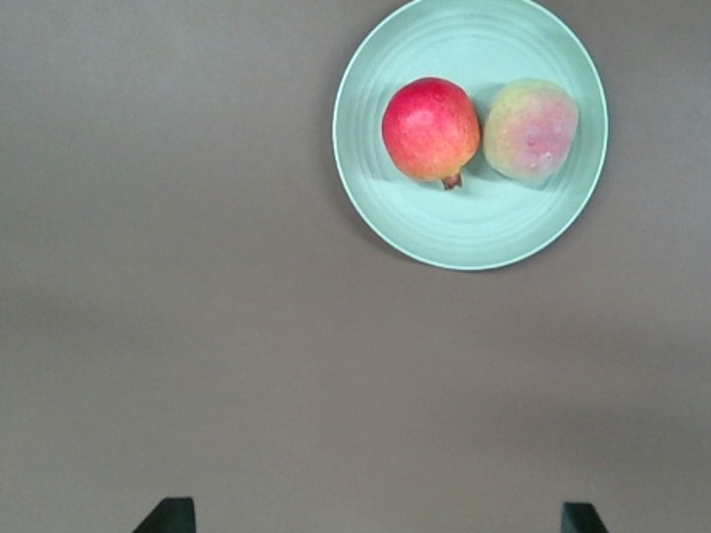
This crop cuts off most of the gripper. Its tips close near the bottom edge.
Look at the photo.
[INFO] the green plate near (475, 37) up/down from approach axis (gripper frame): 22.6 cm up.
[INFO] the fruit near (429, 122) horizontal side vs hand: Right.
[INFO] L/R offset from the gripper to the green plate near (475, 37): 5.7 cm to the right.
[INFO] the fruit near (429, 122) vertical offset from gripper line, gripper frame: 14.7 cm up.
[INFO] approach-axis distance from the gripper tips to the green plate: 37.5 cm.
